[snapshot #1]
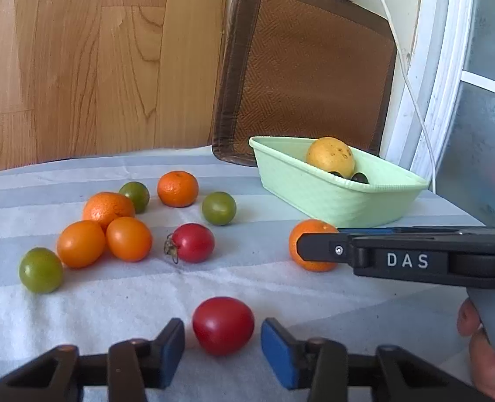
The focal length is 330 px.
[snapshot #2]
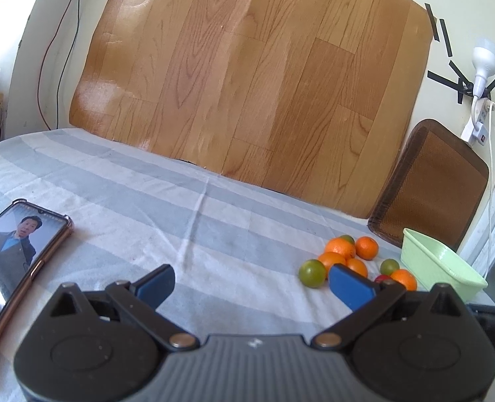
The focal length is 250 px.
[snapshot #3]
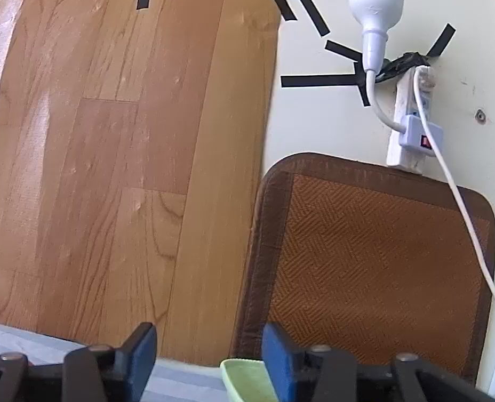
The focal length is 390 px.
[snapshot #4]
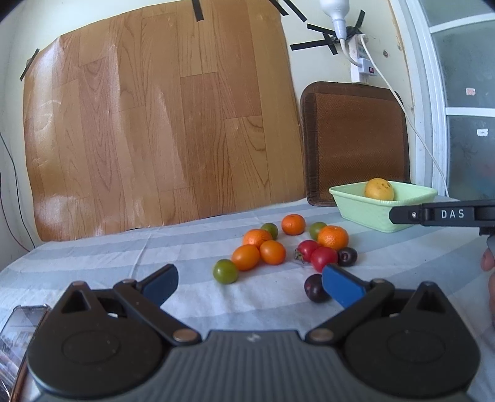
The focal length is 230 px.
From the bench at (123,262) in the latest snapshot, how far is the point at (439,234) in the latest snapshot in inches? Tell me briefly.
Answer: They're about 19.6 inches apart.
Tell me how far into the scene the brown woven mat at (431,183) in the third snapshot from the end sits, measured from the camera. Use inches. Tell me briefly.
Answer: Maybe 19.0 inches.
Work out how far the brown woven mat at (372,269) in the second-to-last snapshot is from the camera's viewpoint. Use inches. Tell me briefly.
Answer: 19.9 inches.
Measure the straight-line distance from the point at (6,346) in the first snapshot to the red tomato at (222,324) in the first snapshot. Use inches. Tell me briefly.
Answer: It comes to 4.6 inches.
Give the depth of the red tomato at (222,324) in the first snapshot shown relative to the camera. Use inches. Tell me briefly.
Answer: About 5.4 inches.
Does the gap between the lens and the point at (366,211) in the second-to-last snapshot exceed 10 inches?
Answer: Yep.
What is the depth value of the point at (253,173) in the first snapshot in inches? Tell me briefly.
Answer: Close to 16.8 inches.
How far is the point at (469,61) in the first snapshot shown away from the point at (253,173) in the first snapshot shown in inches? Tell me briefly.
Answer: approx 21.1 inches
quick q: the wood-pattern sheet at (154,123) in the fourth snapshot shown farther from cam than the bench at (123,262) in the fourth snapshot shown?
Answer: Yep.
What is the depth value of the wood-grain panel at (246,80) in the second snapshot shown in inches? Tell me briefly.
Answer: The depth is 17.7 inches.
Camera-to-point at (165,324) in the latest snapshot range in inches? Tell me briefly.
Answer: That's 2.5 inches.
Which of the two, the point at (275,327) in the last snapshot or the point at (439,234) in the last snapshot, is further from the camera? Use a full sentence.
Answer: The point at (439,234) in the last snapshot, it's more distant.
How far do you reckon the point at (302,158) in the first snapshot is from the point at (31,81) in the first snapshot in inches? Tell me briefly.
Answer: Best guess: 15.2 inches.
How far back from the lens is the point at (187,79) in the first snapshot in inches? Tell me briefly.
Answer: Looks like 18.0 inches.
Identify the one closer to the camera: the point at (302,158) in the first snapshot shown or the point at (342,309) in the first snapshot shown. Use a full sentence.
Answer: The point at (342,309) in the first snapshot shown is closest.
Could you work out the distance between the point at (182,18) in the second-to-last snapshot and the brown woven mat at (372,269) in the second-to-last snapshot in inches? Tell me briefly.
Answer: Just about 17.5 inches.
